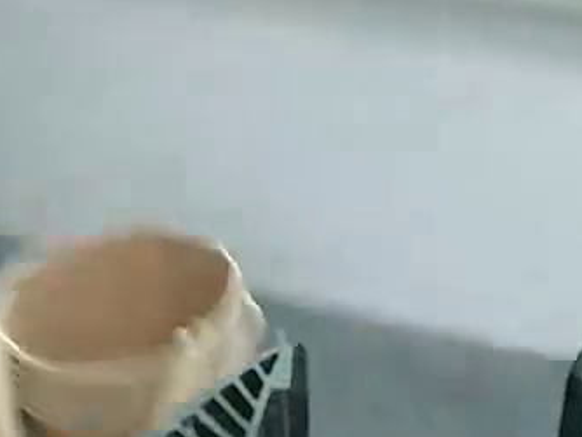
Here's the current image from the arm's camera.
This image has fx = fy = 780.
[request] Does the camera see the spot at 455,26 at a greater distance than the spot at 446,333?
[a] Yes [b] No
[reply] [b]
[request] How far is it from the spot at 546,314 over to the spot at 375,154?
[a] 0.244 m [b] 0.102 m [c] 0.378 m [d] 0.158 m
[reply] [d]
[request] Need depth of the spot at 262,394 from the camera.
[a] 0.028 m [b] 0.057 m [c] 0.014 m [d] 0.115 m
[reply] [d]
